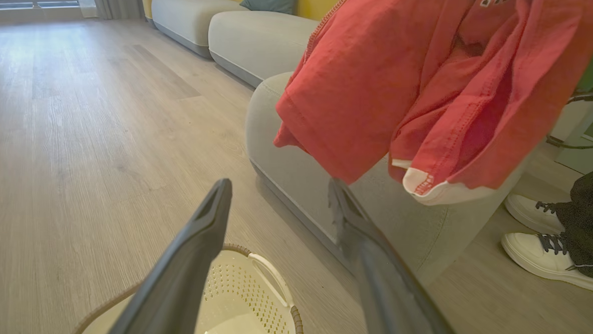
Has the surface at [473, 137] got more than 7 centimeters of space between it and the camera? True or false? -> True
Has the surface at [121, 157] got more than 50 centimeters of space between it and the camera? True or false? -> True
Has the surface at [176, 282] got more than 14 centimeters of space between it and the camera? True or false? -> False
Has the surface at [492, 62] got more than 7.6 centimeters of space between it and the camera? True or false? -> True
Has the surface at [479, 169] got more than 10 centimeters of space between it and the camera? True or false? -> True
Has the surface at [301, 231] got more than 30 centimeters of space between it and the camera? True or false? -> True
